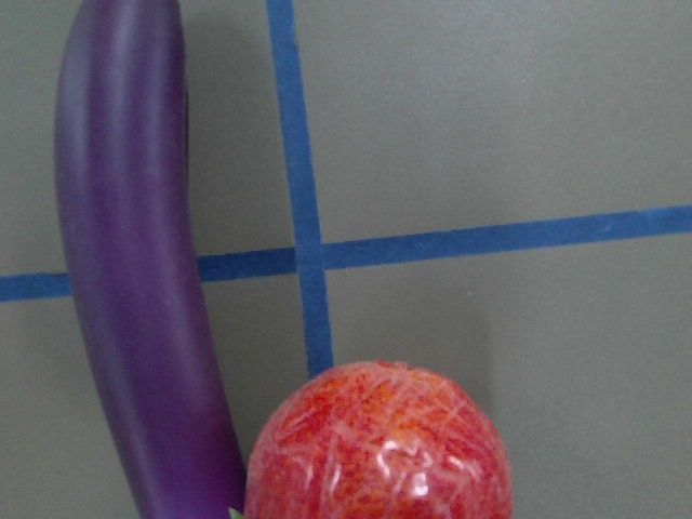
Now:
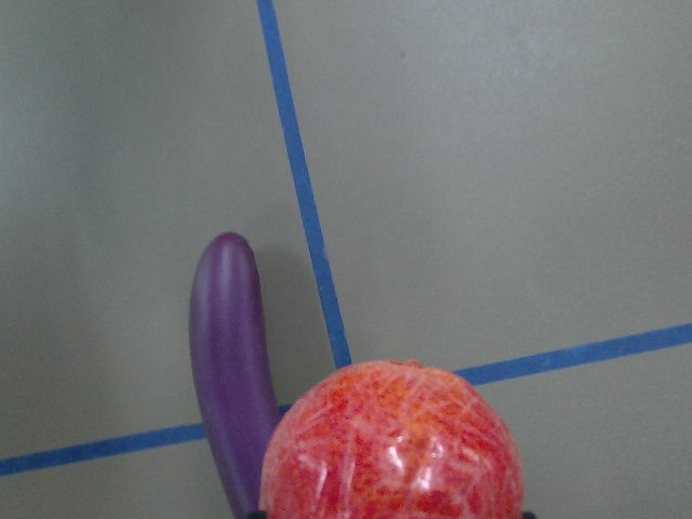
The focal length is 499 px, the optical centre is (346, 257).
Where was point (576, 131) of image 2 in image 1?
out of view
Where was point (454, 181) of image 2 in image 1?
out of view
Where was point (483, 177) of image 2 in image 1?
out of view
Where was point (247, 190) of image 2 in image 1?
out of view
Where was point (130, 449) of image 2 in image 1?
out of view
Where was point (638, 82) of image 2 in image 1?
out of view
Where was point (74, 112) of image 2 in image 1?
out of view
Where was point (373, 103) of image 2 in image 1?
out of view
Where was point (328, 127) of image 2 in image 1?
out of view
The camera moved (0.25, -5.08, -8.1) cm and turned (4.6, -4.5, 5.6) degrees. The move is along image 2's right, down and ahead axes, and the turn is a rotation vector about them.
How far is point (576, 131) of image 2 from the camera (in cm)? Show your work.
Match in image 1: out of view, so can't triangulate
Depth ≈ 26.3 cm
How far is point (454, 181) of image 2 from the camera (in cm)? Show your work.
Match in image 1: out of view, so can't triangulate
Depth ≈ 27.0 cm
